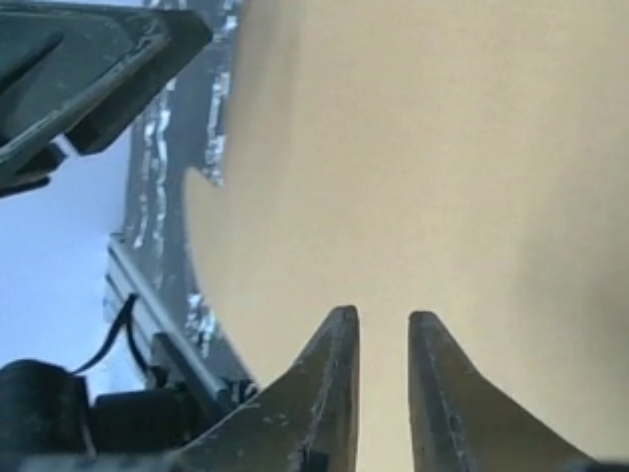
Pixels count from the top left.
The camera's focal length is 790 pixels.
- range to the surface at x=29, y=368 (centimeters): 52.1
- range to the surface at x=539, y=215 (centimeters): 16.9
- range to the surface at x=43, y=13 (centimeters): 27.4
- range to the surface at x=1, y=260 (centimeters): 78.4
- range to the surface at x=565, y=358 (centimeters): 16.2
